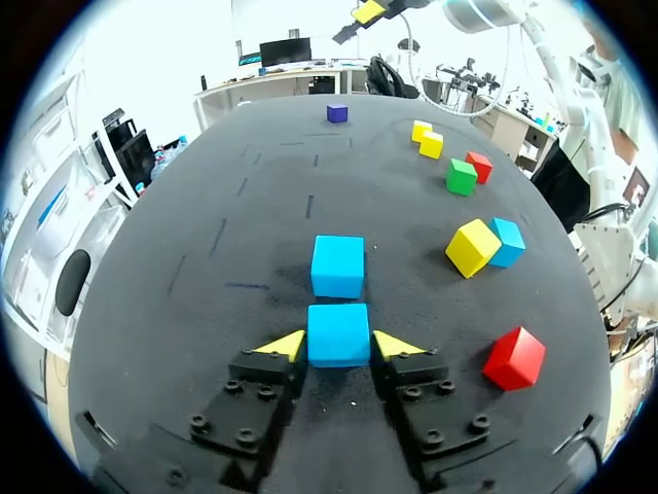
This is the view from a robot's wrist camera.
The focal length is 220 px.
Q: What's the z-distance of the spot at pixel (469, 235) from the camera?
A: roughly 140 millimeters
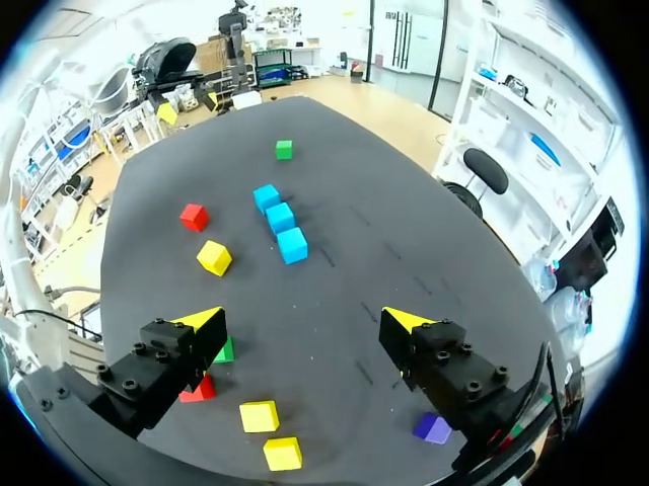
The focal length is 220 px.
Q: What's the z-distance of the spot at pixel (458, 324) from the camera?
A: roughly 212 millimeters
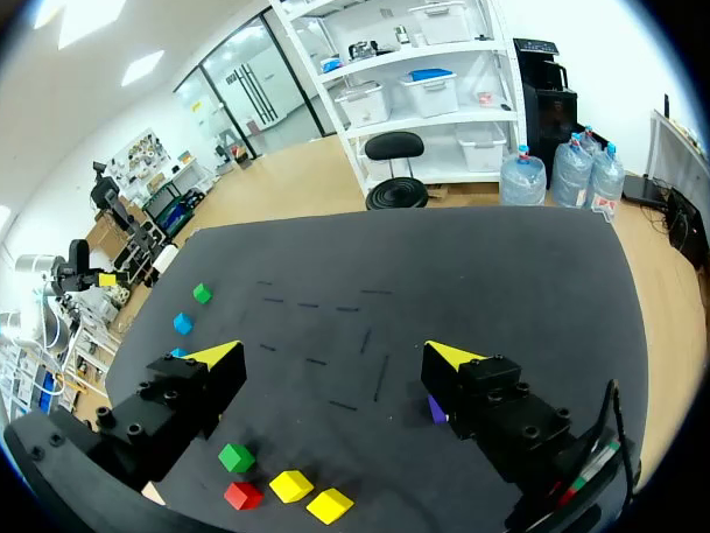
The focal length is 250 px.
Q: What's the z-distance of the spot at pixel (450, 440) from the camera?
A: roughly 187 millimeters
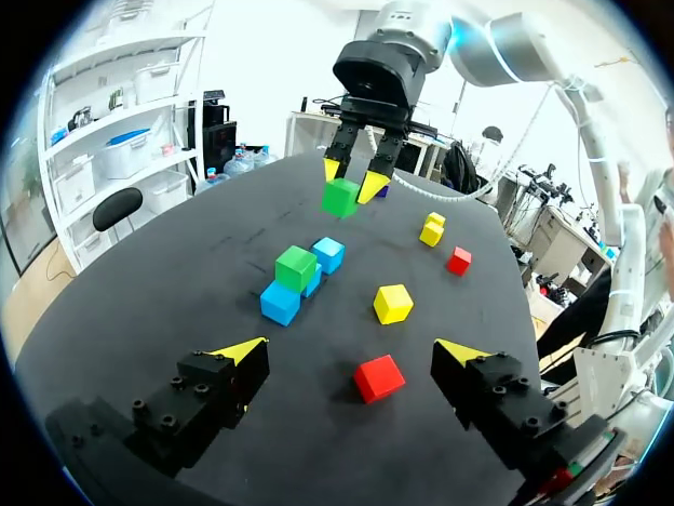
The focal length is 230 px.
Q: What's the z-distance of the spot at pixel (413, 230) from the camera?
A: roughly 413 millimeters
